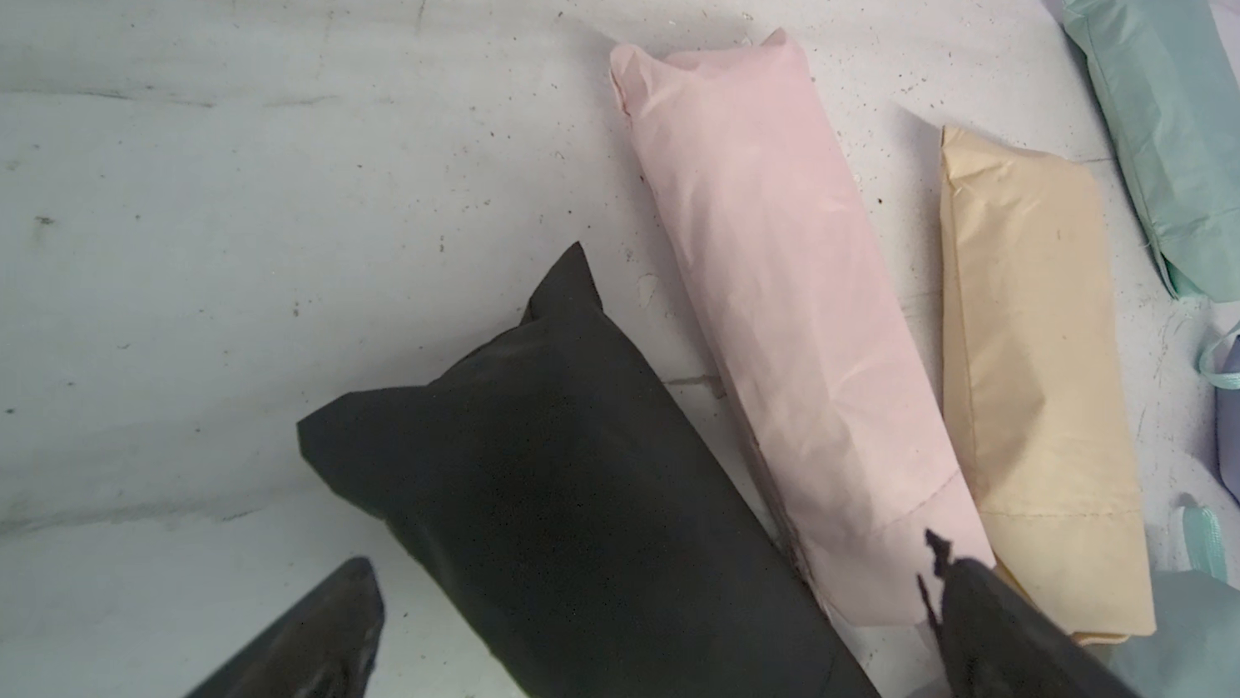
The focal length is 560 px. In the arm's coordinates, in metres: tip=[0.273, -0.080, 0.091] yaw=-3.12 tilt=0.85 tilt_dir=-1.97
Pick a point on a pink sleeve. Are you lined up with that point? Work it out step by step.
Pink sleeve: pixel (782, 318)
Spot straight below the gripper: (561, 535)
Offset right in the image ≈ 0.050 m
Offset up in the image ≈ 0.055 m
Image right, in the arm's axes = (cos(yaw), sin(yaw)) = (cos(-3.12), sin(-3.12)) = (-1.000, -0.022)
Image up, in the arm's axes = (-sin(yaw), cos(yaw)) = (0.022, -1.000)
Move = offset right × image right + offset up × image up = 0.050 × (-1.000, -0.022) + 0.055 × (0.022, -1.000) = (-0.049, -0.056) m
Target = tip + move = (0.273, -0.080) + (-0.049, -0.056) = (0.224, -0.136) m
Distance to move = √((-0.049)² + (-0.056)²) = 0.074 m
Lined up (within 0.02 m)? 0.074 ≥ 0.02, so no
